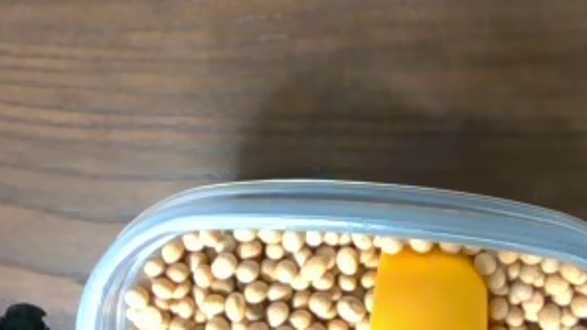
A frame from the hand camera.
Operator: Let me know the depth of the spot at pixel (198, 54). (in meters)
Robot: About 0.239 m
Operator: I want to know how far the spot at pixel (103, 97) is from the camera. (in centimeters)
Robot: About 25.0 cm
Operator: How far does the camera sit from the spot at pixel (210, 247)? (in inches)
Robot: About 7.2 in
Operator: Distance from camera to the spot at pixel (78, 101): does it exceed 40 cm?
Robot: No
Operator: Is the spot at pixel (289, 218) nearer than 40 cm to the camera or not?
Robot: Yes
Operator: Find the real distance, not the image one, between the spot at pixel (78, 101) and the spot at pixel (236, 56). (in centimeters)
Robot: About 6.5 cm
